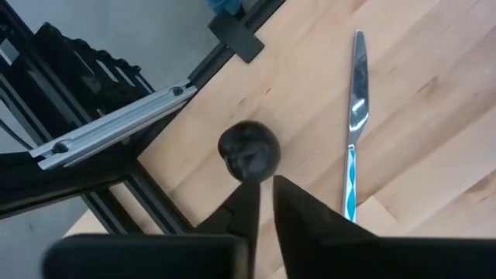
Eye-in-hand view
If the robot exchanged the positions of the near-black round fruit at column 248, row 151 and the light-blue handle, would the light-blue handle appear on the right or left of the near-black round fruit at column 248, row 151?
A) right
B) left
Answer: B)
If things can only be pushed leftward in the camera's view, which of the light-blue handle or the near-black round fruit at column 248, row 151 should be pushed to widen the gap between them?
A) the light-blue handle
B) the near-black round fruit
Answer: B)
